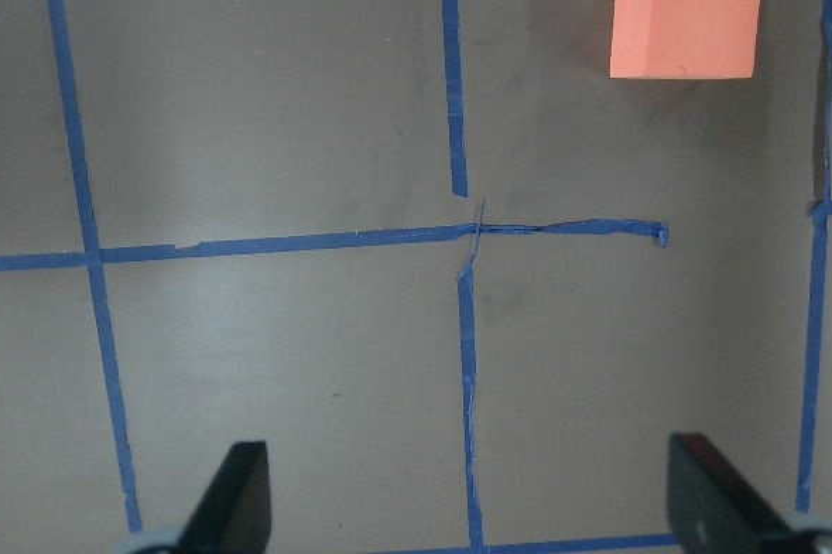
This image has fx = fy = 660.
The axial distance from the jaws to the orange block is 20 cm.
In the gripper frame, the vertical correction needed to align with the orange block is 14 cm up.
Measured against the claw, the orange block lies right.
